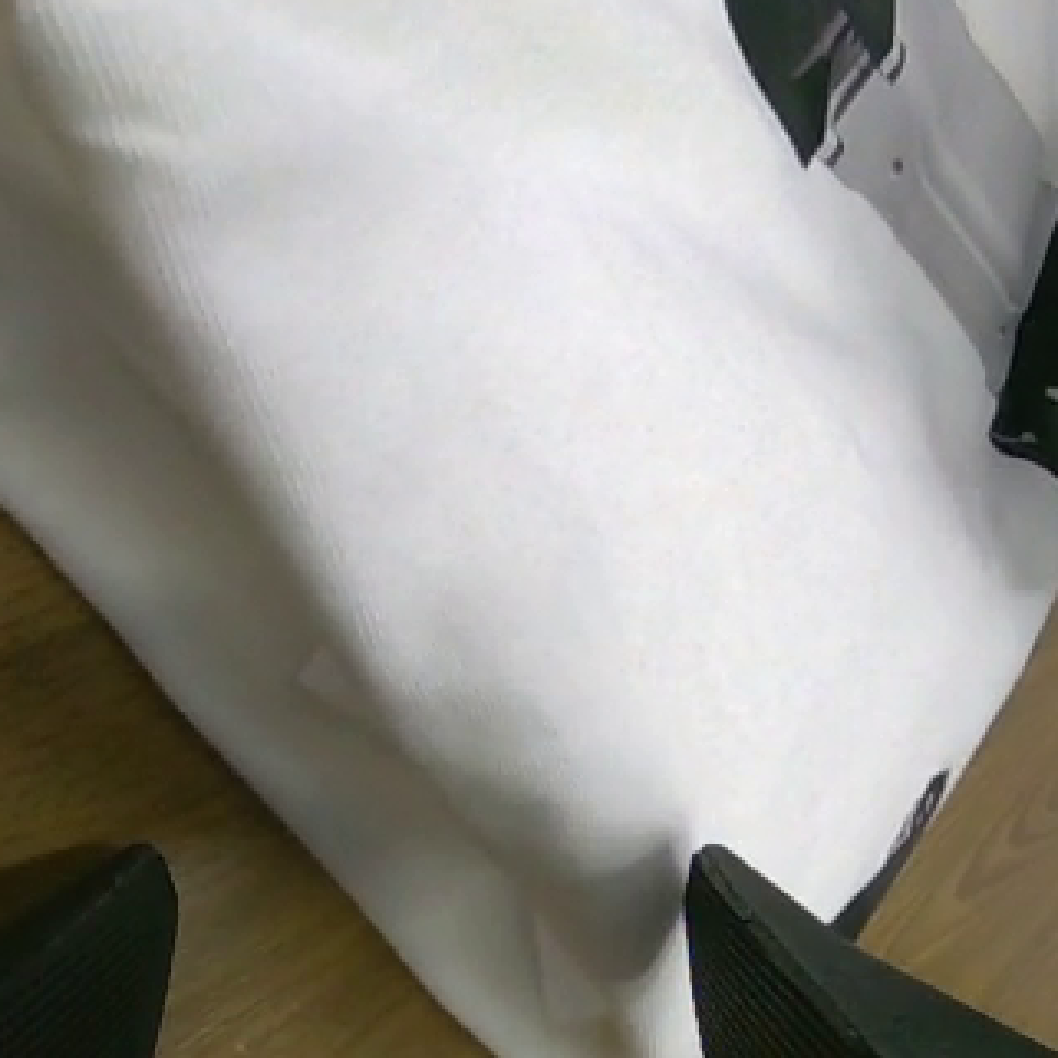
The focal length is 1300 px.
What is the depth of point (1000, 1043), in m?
0.090
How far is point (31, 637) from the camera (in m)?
0.136
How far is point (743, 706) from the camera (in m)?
0.157
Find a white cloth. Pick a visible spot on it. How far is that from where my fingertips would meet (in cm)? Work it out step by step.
Where the fingertips would meet: pixel (418, 874), depth ≈ 14.9 cm
White cloth: pixel (367, 275), depth ≈ 11.1 cm
Ahead = object depth − fingertip depth = 11.1 − 14.9 = -3.8 cm
Right of the fingertips ≈ -0.3 cm
Down from the fingertips ≈ -5.6 cm
Total distance = √(ahead² + right² + down²) = √((-3.8)² + (-0.3)² + (-5.6)²) = 6.8 cm
